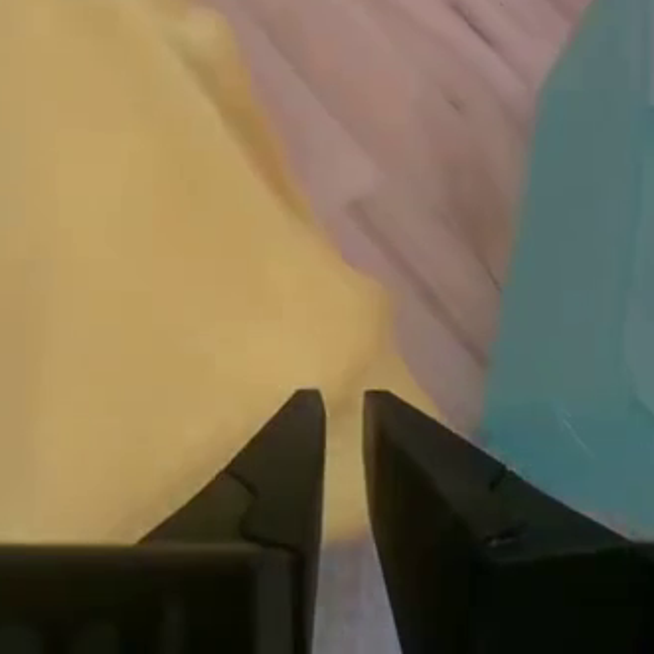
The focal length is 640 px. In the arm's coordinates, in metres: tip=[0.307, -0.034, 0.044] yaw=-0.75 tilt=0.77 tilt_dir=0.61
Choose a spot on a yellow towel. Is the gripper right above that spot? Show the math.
Yellow towel: at (4, 289)
Going straight down, the gripper lands at: (273, 463)
Gap right in the picture ~ -0.072 m
Gap up in the picture ~ 0.042 m
Picture right, in the arm's axes = (cos(yaw), sin(yaw)) = (cos(-0.75), sin(-0.75)) = (0.732, -0.682)
Picture up, in the arm's axes = (-sin(yaw), cos(yaw)) = (0.682, 0.732)
Move = gap right * picture right + gap up * picture up = -0.072 * (0.732, -0.682) + 0.042 * (0.682, 0.732) = (-0.024, 0.080) m
New position = tip + move = (0.307, -0.034) + (-0.024, 0.080) = (0.283, 0.046) m
Distance to move = sqrt((-0.024)**2 + 0.080**2) = 0.084 m
Lined up (within 0.02 m)? 0.084 >= 0.02, so no
